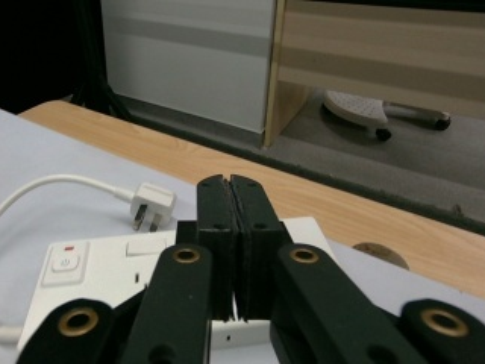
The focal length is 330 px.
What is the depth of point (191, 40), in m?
1.440
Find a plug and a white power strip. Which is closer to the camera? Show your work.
Plug: pixel (155, 199), depth ≈ 27.8 cm
White power strip: pixel (99, 269), depth ≈ 23.4 cm
Compare the depths: 23.4 < 27.8
Closer: white power strip
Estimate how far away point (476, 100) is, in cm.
103.6
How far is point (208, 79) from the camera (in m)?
1.500
